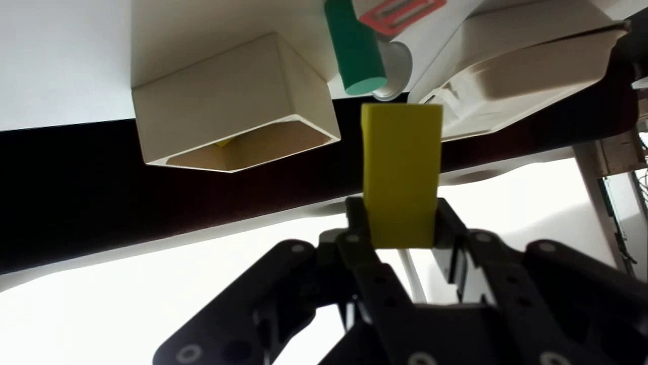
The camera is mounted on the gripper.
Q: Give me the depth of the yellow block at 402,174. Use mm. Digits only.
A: 148
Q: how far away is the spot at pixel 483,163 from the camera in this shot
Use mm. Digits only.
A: 1420
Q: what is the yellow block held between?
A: the black gripper fingers
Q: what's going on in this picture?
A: a black robot gripper is holding a yellow block near an open white box, a green cylinder and a few other items on a white surface.
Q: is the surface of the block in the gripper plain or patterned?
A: plain
